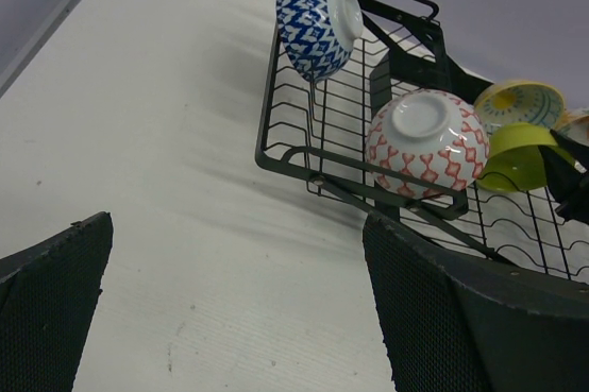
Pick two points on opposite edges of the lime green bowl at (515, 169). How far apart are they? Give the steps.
Actual size ≈ 10.0 cm
Edge pixels: (484, 187), (549, 134)
Size in pixels = √((549 - 484)² + (187 - 134)²) = 84 px
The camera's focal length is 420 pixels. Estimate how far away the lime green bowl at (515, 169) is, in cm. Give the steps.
Distance = focal length × actual size / size in pixels = 420 × 10.0 / 84 = 50.0 cm
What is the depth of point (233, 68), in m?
0.547
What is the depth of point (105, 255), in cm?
14.7
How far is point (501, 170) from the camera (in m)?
0.548
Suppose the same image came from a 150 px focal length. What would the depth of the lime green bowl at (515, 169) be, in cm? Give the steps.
Distance = focal length × actual size / size in pixels = 150 × 10.0 / 84 = 17.9 cm
